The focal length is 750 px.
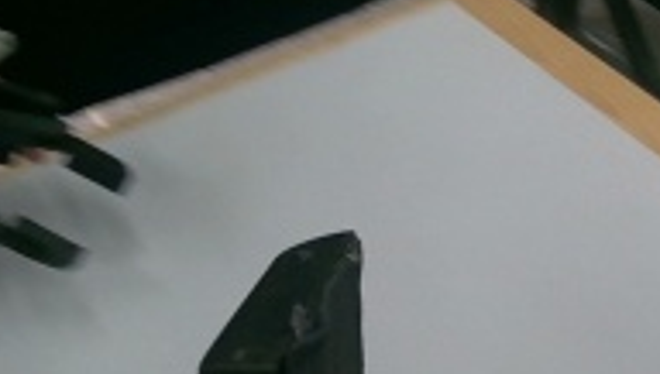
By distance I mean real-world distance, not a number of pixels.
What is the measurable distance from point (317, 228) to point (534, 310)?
15.4 centimetres

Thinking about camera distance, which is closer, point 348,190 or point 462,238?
point 462,238

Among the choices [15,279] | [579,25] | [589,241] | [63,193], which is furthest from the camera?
[579,25]

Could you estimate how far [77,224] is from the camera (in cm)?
54.0

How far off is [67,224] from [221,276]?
0.12m

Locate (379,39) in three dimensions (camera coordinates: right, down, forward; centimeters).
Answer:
(4.5, -12.3, 64.2)

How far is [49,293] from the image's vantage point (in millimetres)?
501

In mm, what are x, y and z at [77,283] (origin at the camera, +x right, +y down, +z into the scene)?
(-153, 61, 503)

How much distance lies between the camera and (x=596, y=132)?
0.53 m

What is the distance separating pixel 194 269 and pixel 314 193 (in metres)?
0.09

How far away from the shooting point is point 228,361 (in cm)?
7.1

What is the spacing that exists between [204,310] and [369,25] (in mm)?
302

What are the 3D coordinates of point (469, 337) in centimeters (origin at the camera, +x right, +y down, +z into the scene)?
(8.1, 8.8, 42.4)

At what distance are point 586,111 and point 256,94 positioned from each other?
0.26m

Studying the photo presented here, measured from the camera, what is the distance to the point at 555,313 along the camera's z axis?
0.43 m

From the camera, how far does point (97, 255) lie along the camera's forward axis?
518 mm

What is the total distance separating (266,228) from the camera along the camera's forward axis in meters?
0.51

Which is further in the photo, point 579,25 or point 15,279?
point 579,25

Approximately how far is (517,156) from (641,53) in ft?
3.57

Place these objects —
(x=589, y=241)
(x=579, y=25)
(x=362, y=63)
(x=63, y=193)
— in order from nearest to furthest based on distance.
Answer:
(x=589, y=241) → (x=63, y=193) → (x=362, y=63) → (x=579, y=25)

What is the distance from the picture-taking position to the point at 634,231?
45.9 cm

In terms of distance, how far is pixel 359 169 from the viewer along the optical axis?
0.54 meters

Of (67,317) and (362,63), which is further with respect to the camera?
(362,63)
